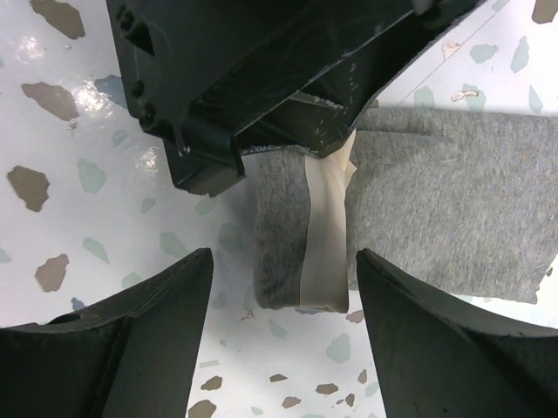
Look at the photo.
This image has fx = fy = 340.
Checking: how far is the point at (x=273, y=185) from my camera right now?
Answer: 13.3 centimetres
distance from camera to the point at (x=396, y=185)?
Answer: 15.8 centimetres
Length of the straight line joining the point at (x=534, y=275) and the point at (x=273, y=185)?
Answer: 17.6 centimetres
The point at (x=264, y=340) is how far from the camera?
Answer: 18.7 centimetres
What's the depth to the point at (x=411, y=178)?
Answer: 15.8 centimetres
